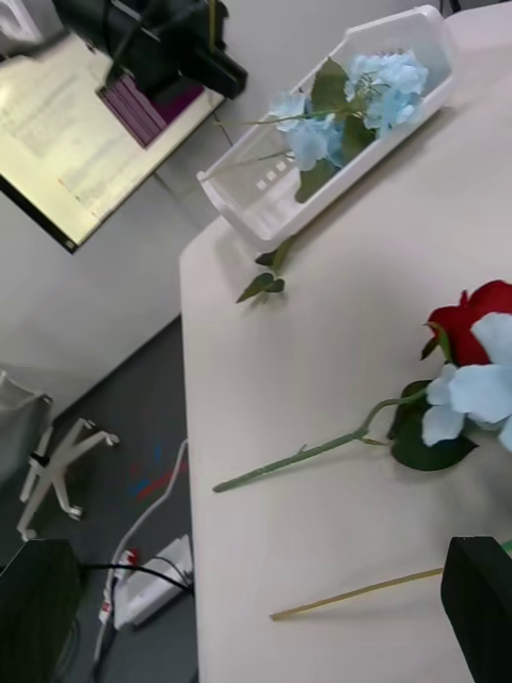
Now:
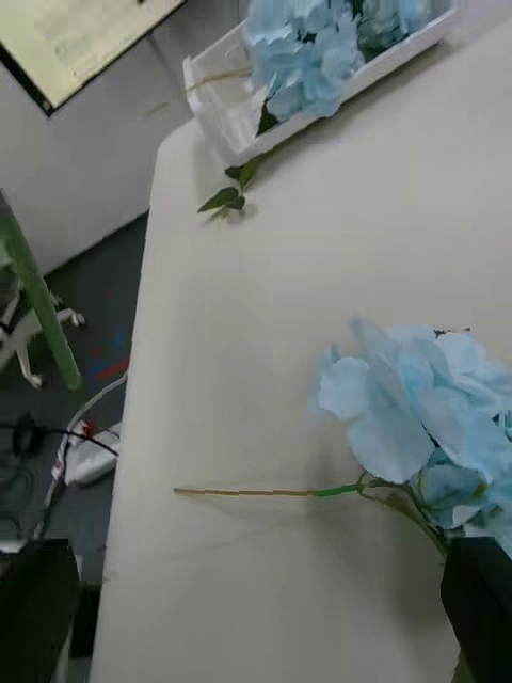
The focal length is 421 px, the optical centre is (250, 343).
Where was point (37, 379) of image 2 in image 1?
[76, 510]
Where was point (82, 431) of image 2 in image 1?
[128, 561]
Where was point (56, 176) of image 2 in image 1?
[80, 306]
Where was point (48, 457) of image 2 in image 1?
[94, 599]
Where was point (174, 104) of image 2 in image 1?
[182, 224]
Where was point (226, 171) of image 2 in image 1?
[257, 260]
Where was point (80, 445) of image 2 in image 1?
[129, 578]
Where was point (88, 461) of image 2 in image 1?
[139, 596]
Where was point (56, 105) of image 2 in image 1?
[78, 242]
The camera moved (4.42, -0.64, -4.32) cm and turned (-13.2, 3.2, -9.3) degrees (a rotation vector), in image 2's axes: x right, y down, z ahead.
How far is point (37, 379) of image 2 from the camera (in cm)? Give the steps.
Match in image 1: (76, 510)
Lens distortion: small
With the camera's turn undone = (76, 510) rotated by (13.2, -3.2, 9.3) degrees = (42, 378)
Disparity in x = 42 − 37 = 5 px, too small to triangulate
Depth by eye ≈ 211.4 cm
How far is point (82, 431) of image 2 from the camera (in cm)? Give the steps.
Match in image 1: (128, 561)
Lens distortion: small
With the camera's turn undone = (128, 561) rotated by (13.2, -3.2, 9.3) degrees = (89, 430)
Disparity in x = 89 − 82 = 7 px, too small to triangulate
Depth by eye ≈ 169.7 cm
